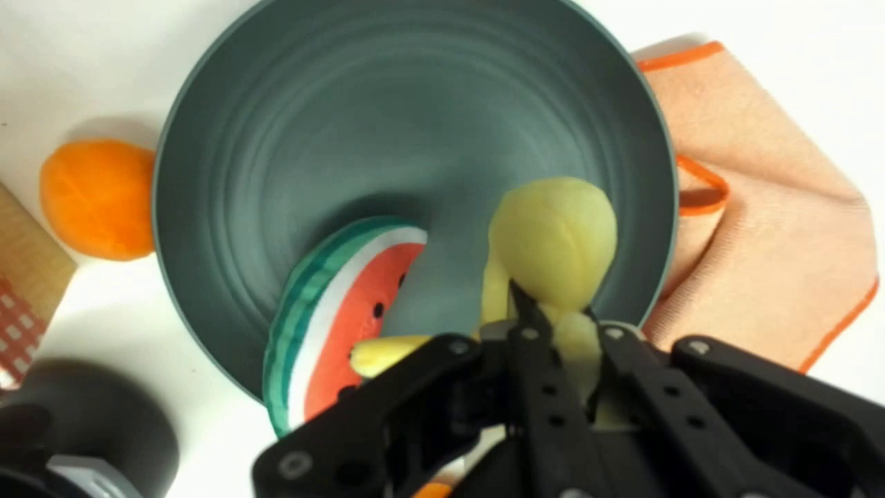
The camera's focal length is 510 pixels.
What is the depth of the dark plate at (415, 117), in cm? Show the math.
Actual size ≈ 23.3 cm
Edge pixels: (158, 218), (660, 120)
Apparent size = √((660 - 158)² + (218 - 120)²) = 511 px
Distance from the camera = focal length · actual size / apparent size = 510 · 23.3 / 511 = 23.3 cm
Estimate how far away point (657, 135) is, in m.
0.235
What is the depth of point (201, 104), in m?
0.217
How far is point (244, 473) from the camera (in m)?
0.336
